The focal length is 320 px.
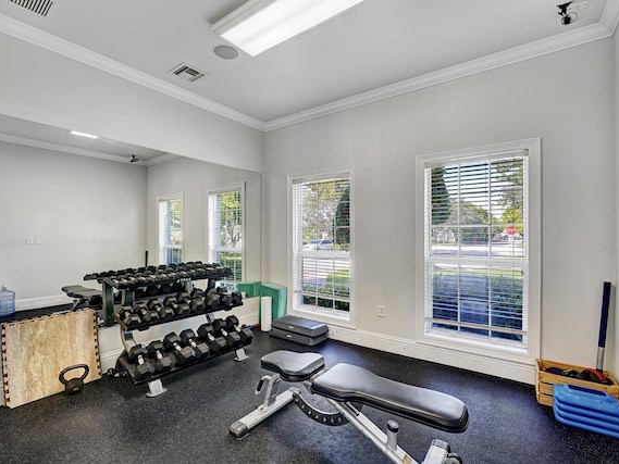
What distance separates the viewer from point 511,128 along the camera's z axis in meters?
2.74

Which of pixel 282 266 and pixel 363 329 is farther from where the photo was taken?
pixel 282 266

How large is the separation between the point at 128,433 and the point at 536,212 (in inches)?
135

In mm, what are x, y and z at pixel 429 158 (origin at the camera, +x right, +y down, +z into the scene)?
(1188, -734, 3144)

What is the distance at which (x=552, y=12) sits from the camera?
88.1 inches

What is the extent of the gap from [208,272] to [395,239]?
2.01 m

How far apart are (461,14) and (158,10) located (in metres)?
2.15

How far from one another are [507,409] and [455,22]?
113 inches

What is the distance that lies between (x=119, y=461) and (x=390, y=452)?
4.95 feet

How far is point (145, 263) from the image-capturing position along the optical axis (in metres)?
3.43

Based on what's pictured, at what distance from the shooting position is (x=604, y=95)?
2385mm

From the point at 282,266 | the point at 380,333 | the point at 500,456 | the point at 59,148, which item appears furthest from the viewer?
the point at 282,266

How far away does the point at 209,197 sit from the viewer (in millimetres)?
3981

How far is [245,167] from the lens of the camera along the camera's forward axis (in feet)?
14.1

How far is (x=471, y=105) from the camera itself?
9.65 ft

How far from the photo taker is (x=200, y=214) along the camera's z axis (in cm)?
392

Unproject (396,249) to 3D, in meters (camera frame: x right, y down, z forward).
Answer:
(0.92, 0.18, 3.34)

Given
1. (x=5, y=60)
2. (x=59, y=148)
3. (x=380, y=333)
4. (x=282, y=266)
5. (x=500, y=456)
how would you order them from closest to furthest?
(x=500, y=456) < (x=5, y=60) < (x=59, y=148) < (x=380, y=333) < (x=282, y=266)

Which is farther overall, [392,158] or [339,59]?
[392,158]

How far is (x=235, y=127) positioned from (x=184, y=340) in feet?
8.75

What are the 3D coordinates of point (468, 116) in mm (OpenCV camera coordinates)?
(1483, -1076, 2955)

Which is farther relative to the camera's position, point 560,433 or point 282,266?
point 282,266

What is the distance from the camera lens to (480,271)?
2931mm
